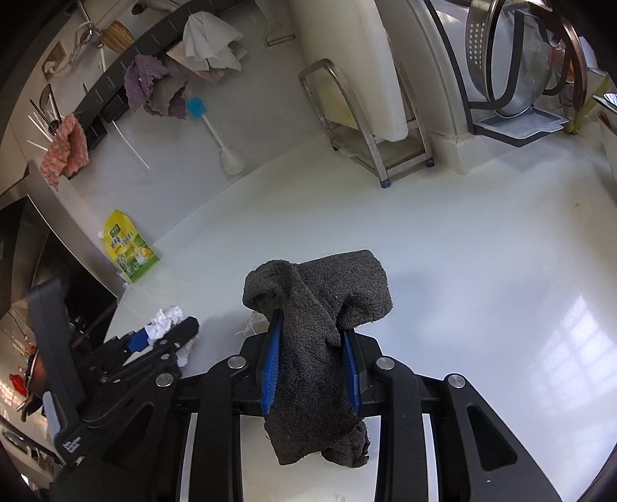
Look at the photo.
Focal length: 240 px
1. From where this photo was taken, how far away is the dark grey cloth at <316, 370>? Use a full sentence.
The camera is separated from the dark grey cloth at <316, 370> by 3.9 inches.
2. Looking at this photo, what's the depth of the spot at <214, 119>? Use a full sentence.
The distance between the lens and the spot at <214, 119> is 14.3 inches.
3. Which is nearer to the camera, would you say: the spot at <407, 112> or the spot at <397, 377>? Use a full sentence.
The spot at <407, 112> and the spot at <397, 377> differ in depth, and the closer of them is the spot at <397, 377>.
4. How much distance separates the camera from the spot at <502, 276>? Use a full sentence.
From the lens, the spot at <502, 276> is about 5.1 inches away.
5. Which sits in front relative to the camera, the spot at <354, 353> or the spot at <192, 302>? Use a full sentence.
Of the spot at <354, 353> and the spot at <192, 302>, nearest the camera position is the spot at <354, 353>.
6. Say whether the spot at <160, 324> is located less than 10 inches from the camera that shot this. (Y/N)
Y.
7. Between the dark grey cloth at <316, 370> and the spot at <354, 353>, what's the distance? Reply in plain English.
Straight-line distance, the dark grey cloth at <316, 370> to the spot at <354, 353>: 1.0 inches.
